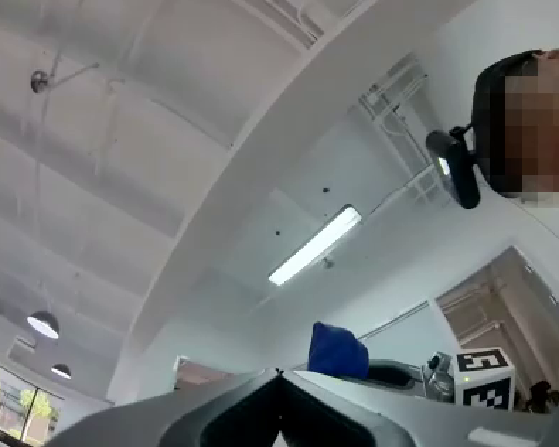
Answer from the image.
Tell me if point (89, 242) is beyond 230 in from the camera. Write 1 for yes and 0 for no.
0
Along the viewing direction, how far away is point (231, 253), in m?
about 3.172 m
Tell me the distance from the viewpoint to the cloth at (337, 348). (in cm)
about 21.2 cm
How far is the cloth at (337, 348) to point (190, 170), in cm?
about 254.1 cm
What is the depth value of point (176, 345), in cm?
about 232.4 cm
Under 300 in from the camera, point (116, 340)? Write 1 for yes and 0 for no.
1
